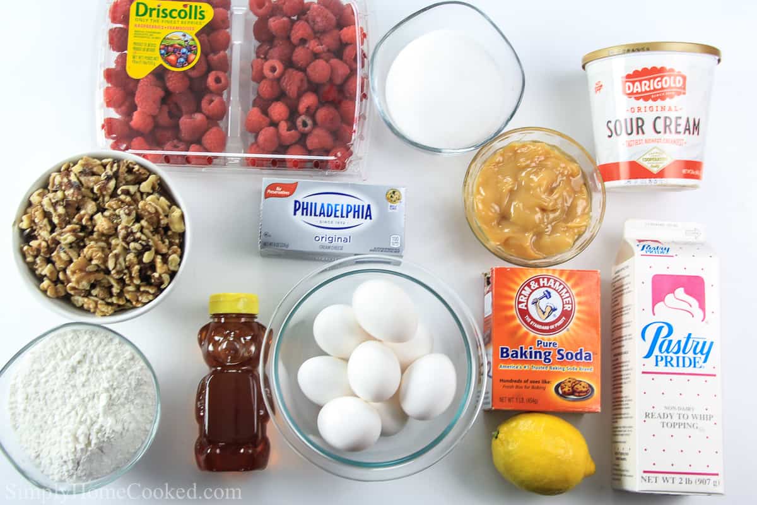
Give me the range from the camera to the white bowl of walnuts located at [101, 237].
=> 76.9 centimetres.
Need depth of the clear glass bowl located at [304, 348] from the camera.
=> 80.5 centimetres.
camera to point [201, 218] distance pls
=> 87.2 centimetres.
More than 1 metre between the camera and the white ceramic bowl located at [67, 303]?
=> No.
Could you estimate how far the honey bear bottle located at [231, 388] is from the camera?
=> 81.6 centimetres.
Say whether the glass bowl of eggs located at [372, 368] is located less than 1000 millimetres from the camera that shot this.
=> Yes.
